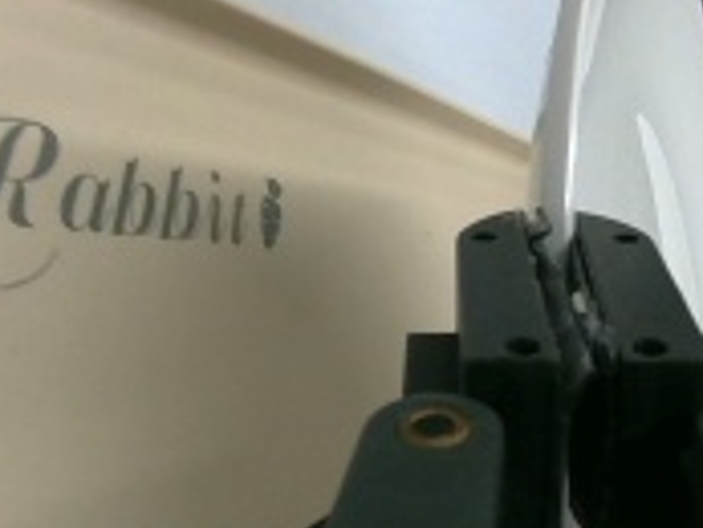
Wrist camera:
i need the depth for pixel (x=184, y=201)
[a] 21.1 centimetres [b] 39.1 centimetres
a
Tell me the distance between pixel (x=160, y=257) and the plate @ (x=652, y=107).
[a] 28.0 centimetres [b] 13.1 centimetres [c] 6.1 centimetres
b
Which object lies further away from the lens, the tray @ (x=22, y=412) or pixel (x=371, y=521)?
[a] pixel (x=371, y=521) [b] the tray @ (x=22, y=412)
b
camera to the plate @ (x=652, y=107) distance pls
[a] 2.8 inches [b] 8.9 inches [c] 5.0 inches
b
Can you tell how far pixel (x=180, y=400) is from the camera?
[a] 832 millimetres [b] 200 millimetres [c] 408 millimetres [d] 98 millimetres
b
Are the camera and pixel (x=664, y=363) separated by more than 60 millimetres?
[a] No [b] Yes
b
